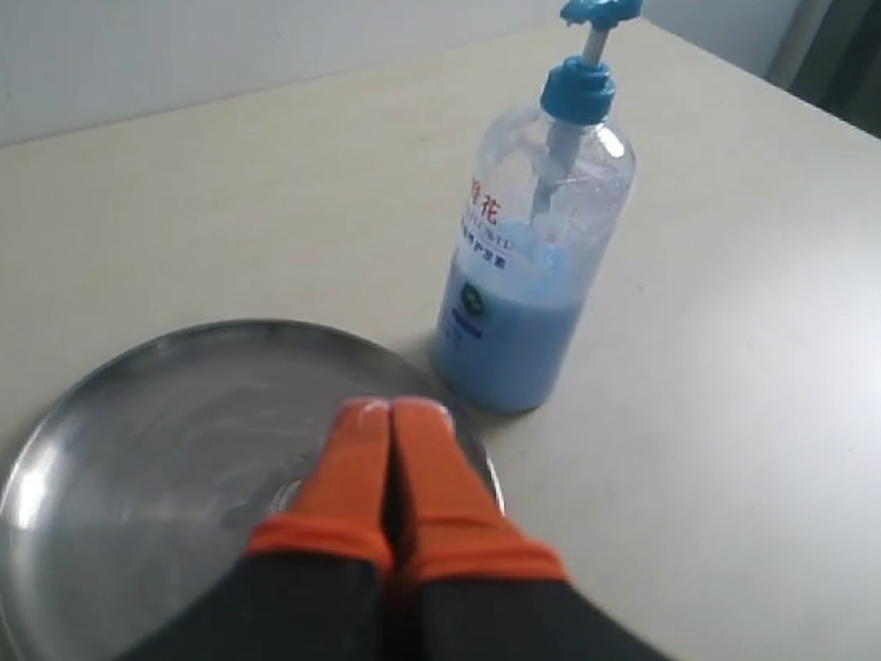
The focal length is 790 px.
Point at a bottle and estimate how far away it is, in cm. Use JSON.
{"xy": [550, 184], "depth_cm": 40.1}
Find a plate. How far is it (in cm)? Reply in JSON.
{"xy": [139, 487], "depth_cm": 42.2}
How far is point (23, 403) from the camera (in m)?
0.46
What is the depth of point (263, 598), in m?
0.07
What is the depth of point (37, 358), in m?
0.48
